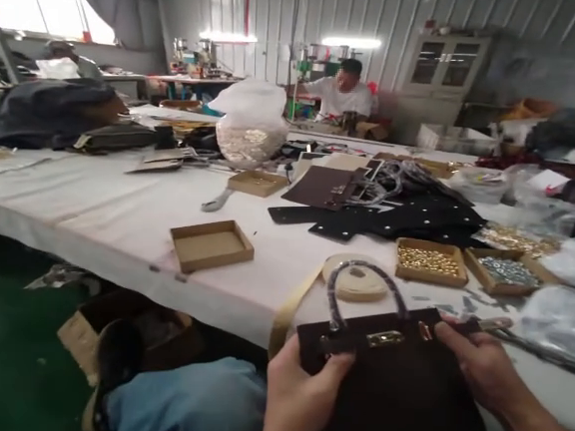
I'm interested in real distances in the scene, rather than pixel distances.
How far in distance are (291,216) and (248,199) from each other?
6.53 inches

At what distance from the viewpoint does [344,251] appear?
702mm

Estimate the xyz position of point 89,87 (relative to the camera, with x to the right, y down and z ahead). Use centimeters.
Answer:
(-88.8, -75.7, 137.1)

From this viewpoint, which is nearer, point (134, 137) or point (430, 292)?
point (430, 292)

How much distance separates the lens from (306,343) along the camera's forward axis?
40.0cm

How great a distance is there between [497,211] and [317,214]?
587mm

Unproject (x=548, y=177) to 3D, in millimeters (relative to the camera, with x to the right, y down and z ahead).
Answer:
(917, -176, 1067)

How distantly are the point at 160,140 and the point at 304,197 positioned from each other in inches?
32.53

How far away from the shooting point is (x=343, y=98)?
2.188 metres

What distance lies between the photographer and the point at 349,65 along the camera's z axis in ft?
6.801

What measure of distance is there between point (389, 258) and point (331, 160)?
55.6 cm

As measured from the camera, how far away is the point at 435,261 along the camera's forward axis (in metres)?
0.696

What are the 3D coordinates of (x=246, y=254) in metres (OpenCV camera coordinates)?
(-0.087, 0.109, 0.668)

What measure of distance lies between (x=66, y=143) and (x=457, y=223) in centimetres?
153.2

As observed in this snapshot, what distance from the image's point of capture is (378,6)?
357.9cm

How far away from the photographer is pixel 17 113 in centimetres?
133.1

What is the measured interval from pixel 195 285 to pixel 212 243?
5.26 inches

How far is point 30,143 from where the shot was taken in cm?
130.3

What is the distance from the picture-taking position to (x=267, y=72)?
16.015 feet
